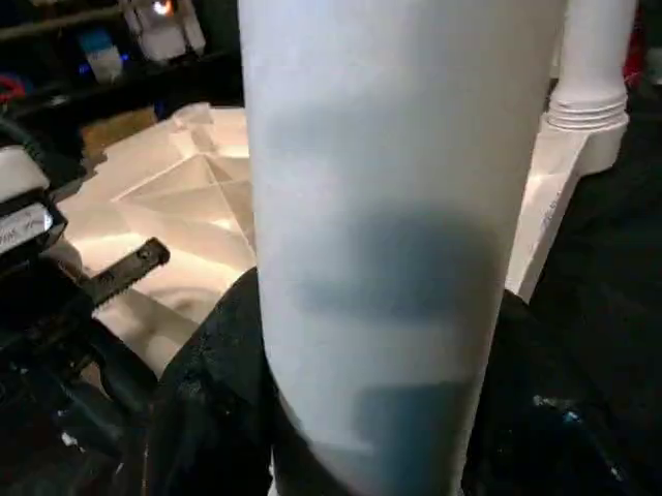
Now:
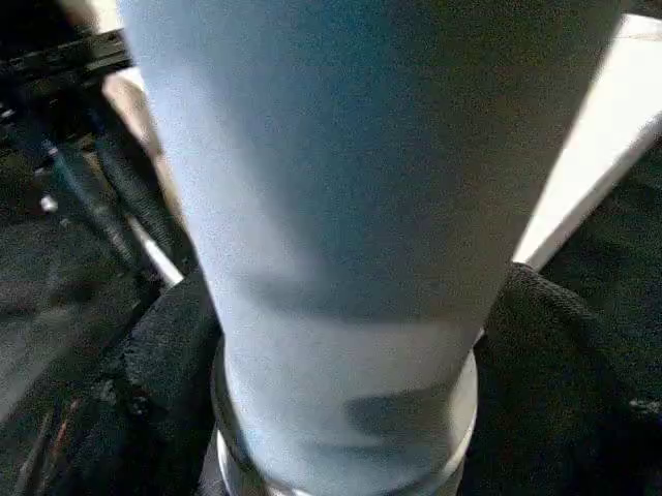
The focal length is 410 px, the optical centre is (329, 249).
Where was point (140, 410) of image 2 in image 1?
on the gripper
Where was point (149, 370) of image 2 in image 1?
on the gripper
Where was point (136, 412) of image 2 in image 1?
on the gripper
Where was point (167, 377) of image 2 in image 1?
on the gripper
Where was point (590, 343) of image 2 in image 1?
on the gripper
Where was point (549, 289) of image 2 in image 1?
on the gripper
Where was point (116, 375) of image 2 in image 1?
on the gripper
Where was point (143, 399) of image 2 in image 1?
on the gripper
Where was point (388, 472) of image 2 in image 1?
out of view
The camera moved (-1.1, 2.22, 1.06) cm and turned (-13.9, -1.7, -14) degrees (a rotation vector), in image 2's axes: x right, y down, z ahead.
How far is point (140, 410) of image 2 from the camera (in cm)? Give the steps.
In image 1: it moves with the camera, so can't triangulate
Depth by eye ≈ 6.2 cm
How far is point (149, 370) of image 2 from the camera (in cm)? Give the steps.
In image 1: it moves with the camera, so can't triangulate
Depth by eye ≈ 6.7 cm
